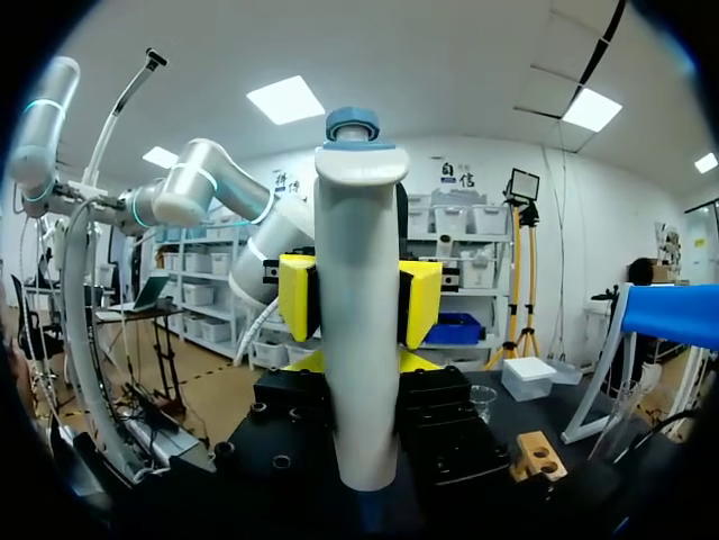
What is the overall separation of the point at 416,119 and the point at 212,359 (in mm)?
3430

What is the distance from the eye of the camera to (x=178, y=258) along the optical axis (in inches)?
101.16

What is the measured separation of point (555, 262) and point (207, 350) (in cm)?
417.6

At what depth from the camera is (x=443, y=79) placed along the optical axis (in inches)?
57.08

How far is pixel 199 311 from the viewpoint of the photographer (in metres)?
2.33

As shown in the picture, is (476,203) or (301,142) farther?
(301,142)

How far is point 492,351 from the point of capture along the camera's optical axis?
6.235 ft

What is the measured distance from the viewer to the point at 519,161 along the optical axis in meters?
2.08

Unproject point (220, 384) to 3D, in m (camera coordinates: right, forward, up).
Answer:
(-1.293, 1.647, -1.092)

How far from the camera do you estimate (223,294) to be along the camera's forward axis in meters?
2.81

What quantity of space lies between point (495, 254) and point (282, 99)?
8.094 feet

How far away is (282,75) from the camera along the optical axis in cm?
146.3

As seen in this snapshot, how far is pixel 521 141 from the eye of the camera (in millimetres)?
2069

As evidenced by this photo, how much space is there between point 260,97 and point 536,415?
2.63 metres

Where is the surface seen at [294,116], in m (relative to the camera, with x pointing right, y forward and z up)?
(-0.712, 2.032, 1.502)

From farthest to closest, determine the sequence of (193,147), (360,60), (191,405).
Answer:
(360,60)
(191,405)
(193,147)

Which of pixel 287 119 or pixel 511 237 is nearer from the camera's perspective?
pixel 511 237

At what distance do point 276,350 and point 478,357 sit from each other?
1870 millimetres

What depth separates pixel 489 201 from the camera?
2156 mm

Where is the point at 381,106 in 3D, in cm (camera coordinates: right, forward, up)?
(16.6, 193.4, 151.1)

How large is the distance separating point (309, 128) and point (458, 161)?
170.0cm

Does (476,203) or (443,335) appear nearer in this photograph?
(443,335)

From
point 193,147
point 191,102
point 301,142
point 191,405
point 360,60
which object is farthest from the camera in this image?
point 301,142
